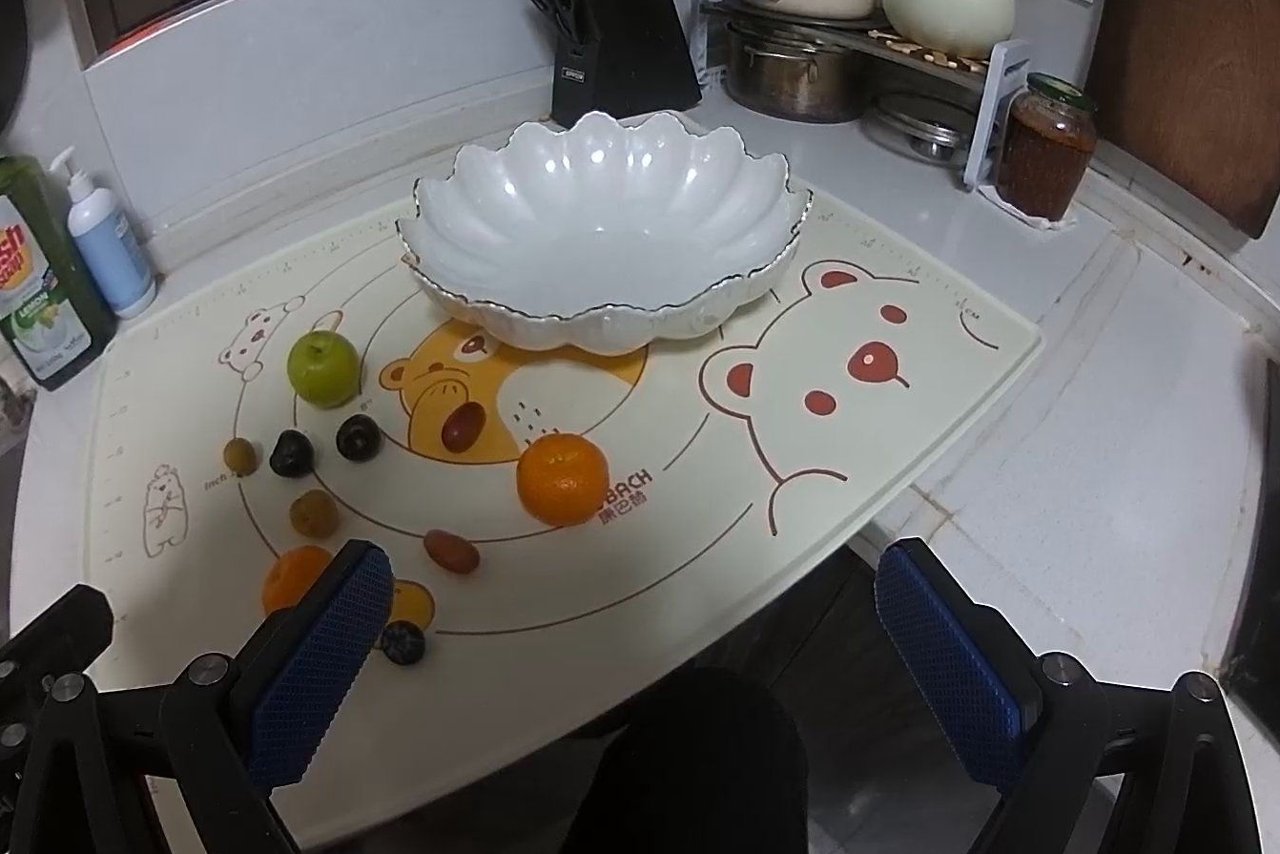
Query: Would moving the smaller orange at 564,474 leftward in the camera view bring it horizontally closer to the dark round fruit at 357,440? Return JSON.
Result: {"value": "yes"}
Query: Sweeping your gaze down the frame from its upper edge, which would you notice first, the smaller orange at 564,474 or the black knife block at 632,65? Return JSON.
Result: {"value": "the black knife block"}
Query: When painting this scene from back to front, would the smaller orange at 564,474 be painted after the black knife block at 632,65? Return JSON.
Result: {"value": "yes"}
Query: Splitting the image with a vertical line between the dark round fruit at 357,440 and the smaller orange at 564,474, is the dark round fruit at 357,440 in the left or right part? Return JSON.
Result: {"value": "left"}
